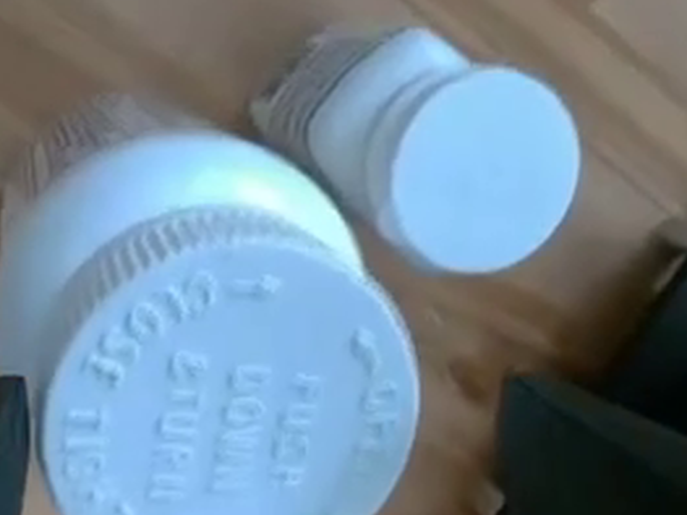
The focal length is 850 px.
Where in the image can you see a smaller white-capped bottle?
(442, 145)

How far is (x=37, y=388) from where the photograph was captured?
101 millimetres

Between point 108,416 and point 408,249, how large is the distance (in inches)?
3.26

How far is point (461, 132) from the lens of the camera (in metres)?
0.164

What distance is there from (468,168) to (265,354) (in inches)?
2.98

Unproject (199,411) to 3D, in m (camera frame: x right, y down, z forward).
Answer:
(-0.018, 0.019, 0.103)

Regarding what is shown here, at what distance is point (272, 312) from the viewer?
103 millimetres

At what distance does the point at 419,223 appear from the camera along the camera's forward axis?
0.165 m

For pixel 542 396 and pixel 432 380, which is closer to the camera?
pixel 542 396

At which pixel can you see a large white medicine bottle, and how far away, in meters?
(207, 380), 0.102 meters

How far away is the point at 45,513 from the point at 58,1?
0.145 metres

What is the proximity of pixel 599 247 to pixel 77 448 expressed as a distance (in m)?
0.219

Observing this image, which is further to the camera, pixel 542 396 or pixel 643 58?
pixel 643 58

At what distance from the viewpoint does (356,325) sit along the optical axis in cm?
10.7

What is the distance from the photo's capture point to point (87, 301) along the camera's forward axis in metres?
0.099

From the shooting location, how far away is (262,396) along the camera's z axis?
10.5 cm

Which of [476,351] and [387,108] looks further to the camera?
[476,351]

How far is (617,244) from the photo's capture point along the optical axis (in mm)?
288

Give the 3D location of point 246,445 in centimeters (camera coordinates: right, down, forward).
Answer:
(-1.2, 2.4, 10.6)
